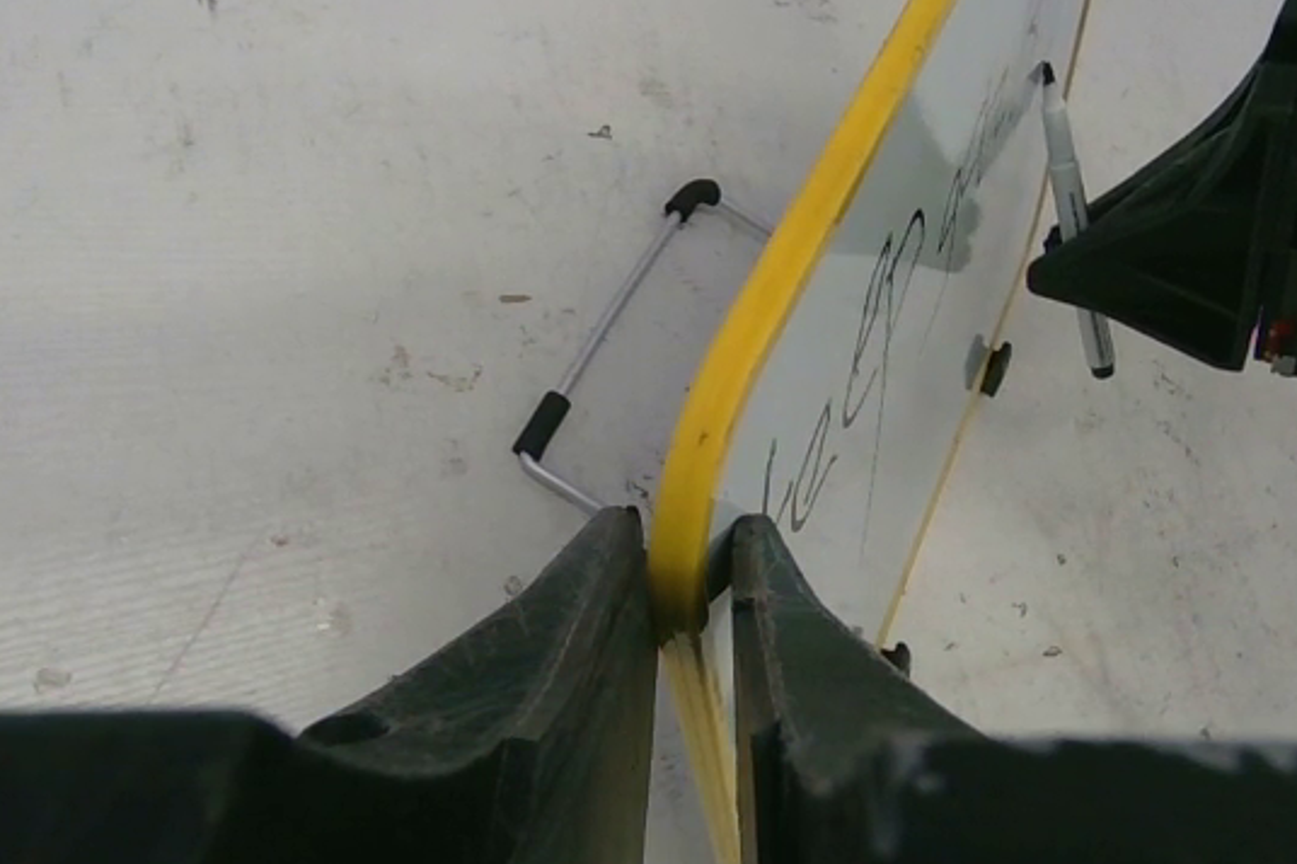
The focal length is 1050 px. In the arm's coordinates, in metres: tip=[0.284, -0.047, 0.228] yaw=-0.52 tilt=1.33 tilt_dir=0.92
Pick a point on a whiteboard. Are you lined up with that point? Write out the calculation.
Whiteboard: pixel (794, 354)
Going straight down, the gripper lands at: (686, 533)
Error right in the image ≈ 0.004 m
Error up in the image ≈ 0.019 m
Image right, in the arm's axes = (cos(yaw), sin(yaw)) = (cos(-0.52), sin(-0.52)) = (0.868, -0.497)
Image up, in the arm's axes = (-sin(yaw), cos(yaw)) = (0.497, 0.868)
Move = error right × image right + error up × image up = 0.004 × (0.868, -0.497) + 0.019 × (0.497, 0.868) = (0.013, 0.015) m
Goal = tip + move = (0.284, -0.047) + (0.013, 0.015) = (0.297, -0.032) m
Distance to move = √(0.013² + 0.015²) = 0.01985 m
Lined up (within 0.02 m)? 0.01985 < 0.02, so yes
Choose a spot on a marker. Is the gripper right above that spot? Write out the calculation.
Marker: pixel (1065, 177)
Going straight down, the gripper lands at: (686, 533)
Error right in the image ≈ 0.174 m
Error up in the image ≈ 0.172 m
Image right, in the arm's axes = (cos(yaw), sin(yaw)) = (cos(-0.52), sin(-0.52)) = (0.868, -0.497)
Image up, in the arm's axes = (-sin(yaw), cos(yaw)) = (0.497, 0.868)
Move = error right × image right + error up × image up = 0.174 × (0.868, -0.497) + 0.172 × (0.497, 0.868) = (0.237, 0.063) m
Goal = tip + move = (0.284, -0.047) + (0.237, 0.063) = (0.521, 0.016) m
Distance to move = √(0.237² + 0.063²) = 0.245 m
Lined up (within 0.02 m)? 0.245 ≥ 0.02, so no
